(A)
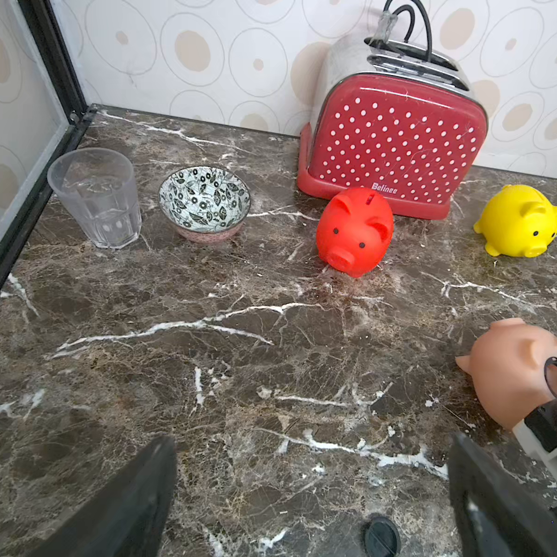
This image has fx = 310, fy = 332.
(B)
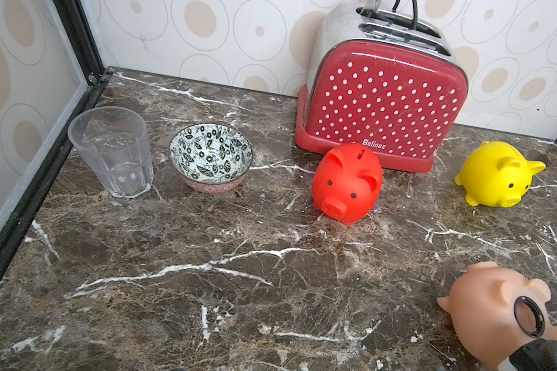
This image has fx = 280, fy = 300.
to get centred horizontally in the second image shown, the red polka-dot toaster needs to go left.
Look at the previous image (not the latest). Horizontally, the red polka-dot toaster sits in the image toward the right.
